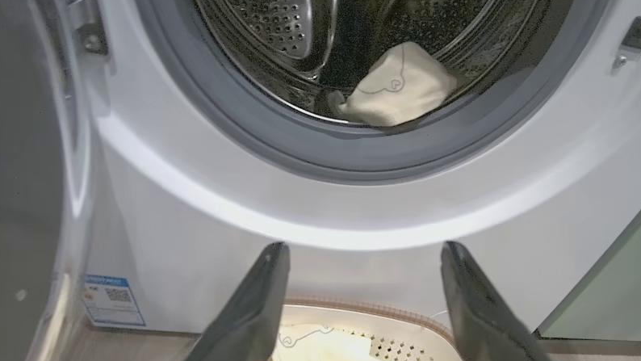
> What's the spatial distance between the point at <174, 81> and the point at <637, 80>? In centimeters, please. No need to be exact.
Close to 36 cm.
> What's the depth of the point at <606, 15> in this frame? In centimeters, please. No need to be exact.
Estimated at 26 cm.
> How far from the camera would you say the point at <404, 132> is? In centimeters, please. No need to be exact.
The camera is 38 cm from the point at <404, 132>.
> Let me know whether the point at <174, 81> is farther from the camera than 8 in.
yes
